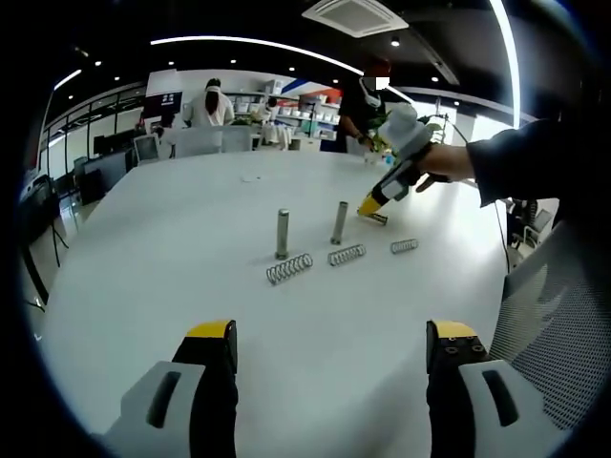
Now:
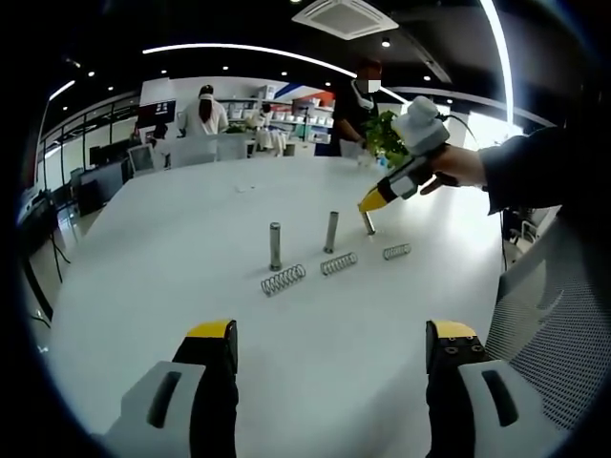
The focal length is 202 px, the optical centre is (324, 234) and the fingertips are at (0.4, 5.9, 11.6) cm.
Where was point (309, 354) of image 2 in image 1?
[314, 346]
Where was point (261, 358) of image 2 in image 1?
[262, 349]
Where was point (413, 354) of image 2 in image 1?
[414, 350]
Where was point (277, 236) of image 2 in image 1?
[285, 223]
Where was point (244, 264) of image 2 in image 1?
[249, 253]
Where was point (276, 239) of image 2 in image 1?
[283, 227]
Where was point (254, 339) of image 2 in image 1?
[256, 329]
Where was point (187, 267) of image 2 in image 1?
[190, 254]
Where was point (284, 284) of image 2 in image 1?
[290, 273]
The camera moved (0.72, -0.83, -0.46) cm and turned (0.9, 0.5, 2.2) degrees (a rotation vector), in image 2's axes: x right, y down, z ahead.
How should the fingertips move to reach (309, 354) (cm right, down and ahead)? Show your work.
Same point in image 1: (314, 346)
Lens distortion: too large to triangulate
Depth by eye ≈ 14.1 cm
Right of the camera ≈ -1.2 cm
Down from the camera ≈ 9.6 cm
From the fingertips = (right, down, depth) - fingertips = (-1.2, 9.6, 14.1) - (0.4, 5.9, 11.6) = (-1.6, 3.7, 2.5) cm
Between the fingers? no
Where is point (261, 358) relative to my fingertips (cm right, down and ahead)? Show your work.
Same point in image 1: (262, 349)
Lens distortion: too large to triangulate
Depth by eye ≈ 13.0 cm
Right of the camera ≈ -4.9 cm
Down from the camera ≈ 9.7 cm
From the fingertips = (right, down, depth) - fingertips = (-4.9, 9.7, 13.0) - (0.4, 5.9, 11.6) = (-5.3, 3.8, 1.4) cm
Between the fingers? no
